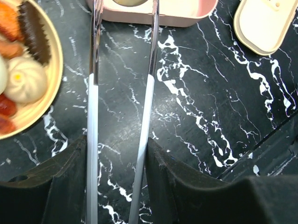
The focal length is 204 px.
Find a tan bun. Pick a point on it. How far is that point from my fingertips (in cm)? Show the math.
Where the fingertips would meet: pixel (116, 139), depth ≈ 14.9 cm
Tan bun: pixel (24, 80), depth ≈ 24.5 cm
Ahead = object depth - fingertip depth = 24.5 - 14.9 = 9.6 cm
Right of the fingertips ≈ -11.2 cm
Down from the fingertips ≈ -6.0 cm
Straight-line distance = √(ahead² + right² + down²) = √(9.6² + (-11.2)² + (-6.0)²) = 15.9 cm
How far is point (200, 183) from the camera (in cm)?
6.6
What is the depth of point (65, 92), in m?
0.294
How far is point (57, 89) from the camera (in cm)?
26.3
